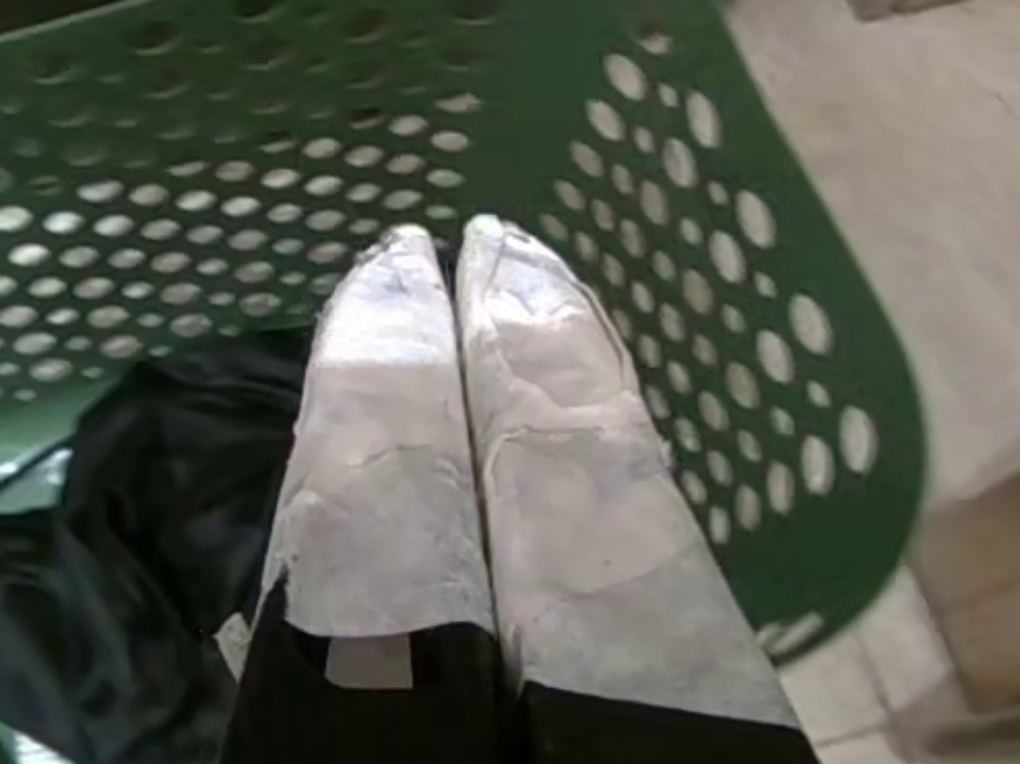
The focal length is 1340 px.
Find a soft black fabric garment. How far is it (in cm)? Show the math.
Location: (100, 583)
Endpoints: (59, 755), (149, 362)
Apparent size = √((149 − 59)² + (755 − 362)²) = 403 px
Real size ≈ 18.7 cm
Depth = focal length × real size / apparent size = 1340 × 18.7 / 403 = 62.2 cm
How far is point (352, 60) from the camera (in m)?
0.51
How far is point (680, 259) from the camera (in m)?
0.49
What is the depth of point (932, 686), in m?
0.66
